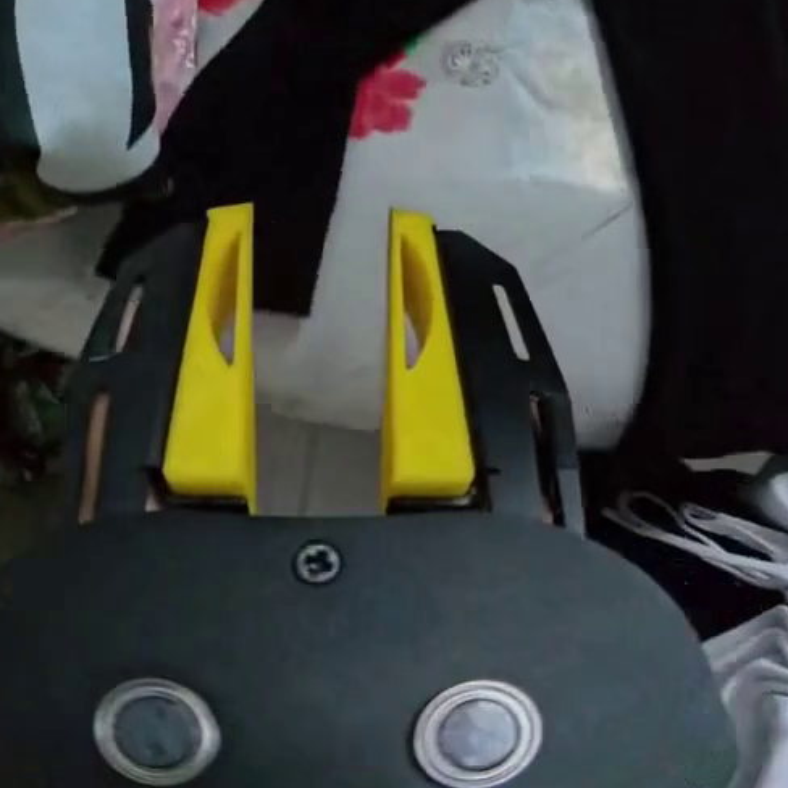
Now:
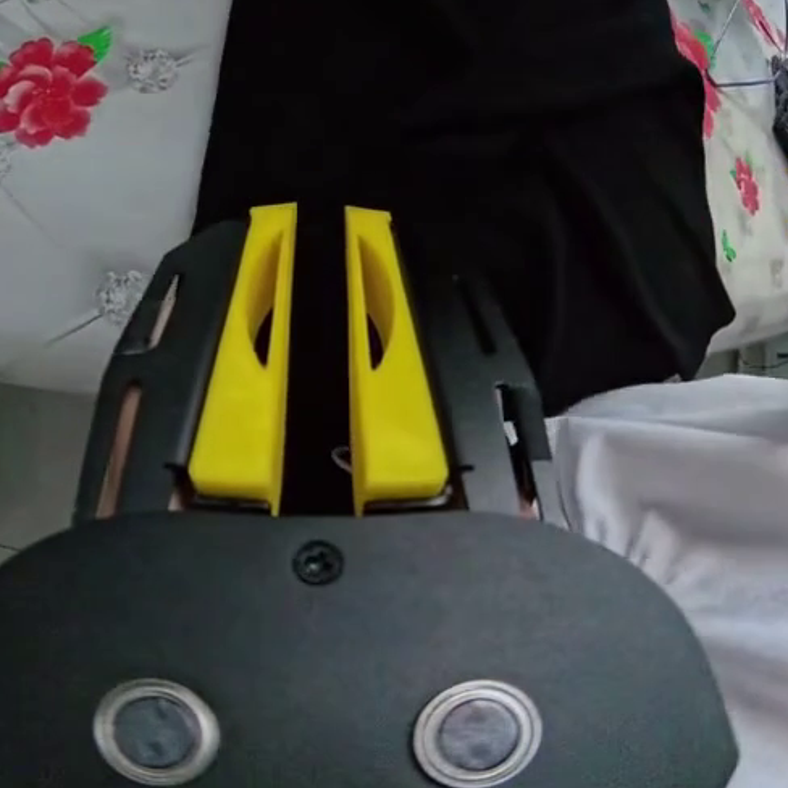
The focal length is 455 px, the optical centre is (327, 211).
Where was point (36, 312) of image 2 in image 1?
[353, 333]
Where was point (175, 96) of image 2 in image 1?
[499, 90]
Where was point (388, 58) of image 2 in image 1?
[701, 57]
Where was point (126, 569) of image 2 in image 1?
on the gripper
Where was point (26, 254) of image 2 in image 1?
[343, 263]
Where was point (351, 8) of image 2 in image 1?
[654, 5]
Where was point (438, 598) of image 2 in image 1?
on the gripper
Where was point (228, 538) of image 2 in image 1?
on the gripper
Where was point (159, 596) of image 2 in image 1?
on the gripper
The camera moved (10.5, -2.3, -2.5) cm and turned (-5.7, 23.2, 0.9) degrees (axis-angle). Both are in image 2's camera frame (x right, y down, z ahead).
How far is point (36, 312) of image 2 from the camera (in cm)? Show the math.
Match in image 1: (353, 333)
Lens distortion: too large to triangulate
Depth by eye ≈ 25.2 cm
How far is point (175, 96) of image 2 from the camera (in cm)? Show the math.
Match in image 1: (499, 90)
Lens distortion: too large to triangulate
Depth by eye ≈ 31.2 cm
